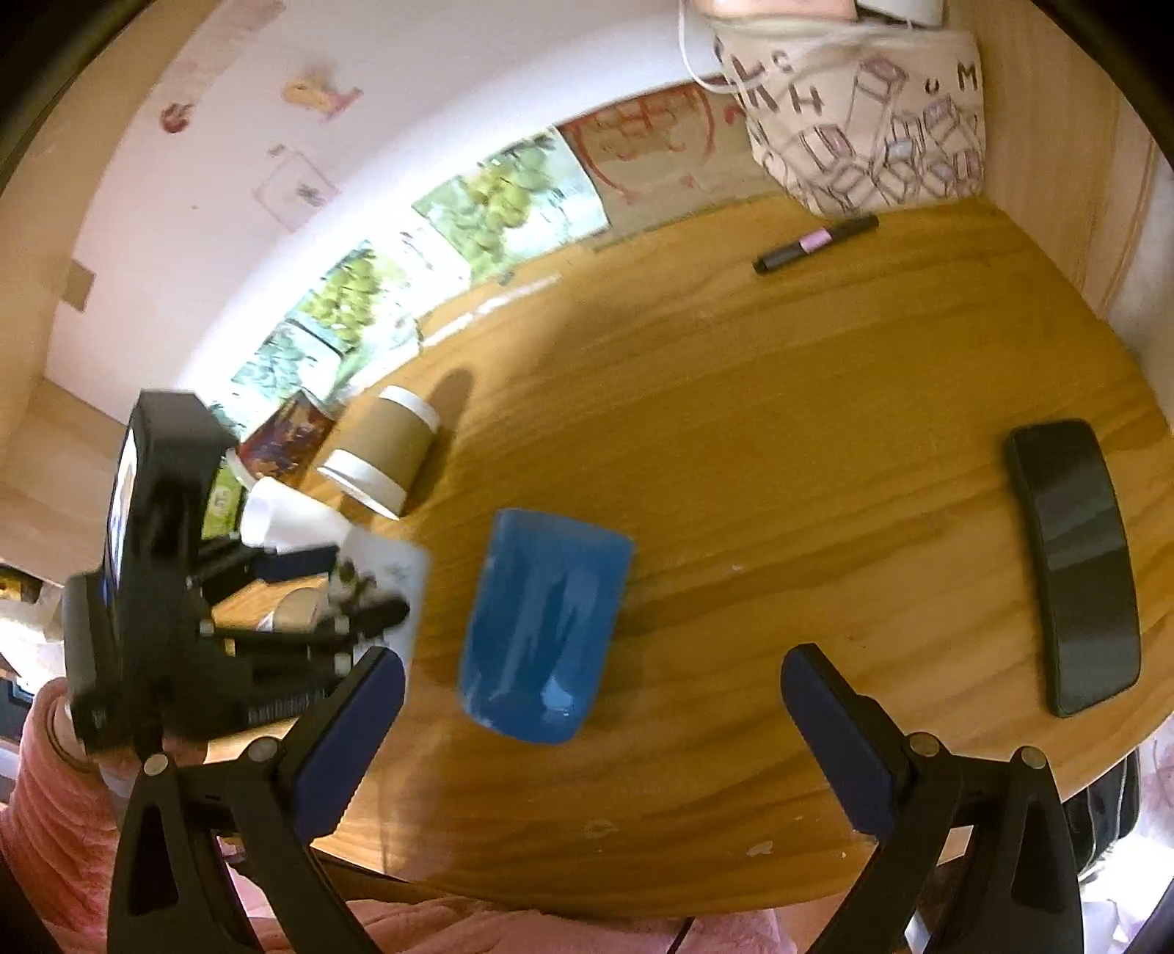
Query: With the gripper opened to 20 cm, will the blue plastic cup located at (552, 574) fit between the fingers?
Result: yes
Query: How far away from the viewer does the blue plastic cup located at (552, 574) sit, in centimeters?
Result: approx. 19.3 cm
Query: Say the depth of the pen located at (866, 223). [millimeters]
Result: approx. 236 mm
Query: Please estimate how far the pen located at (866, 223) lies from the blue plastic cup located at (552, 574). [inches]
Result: approx. 13.0 in
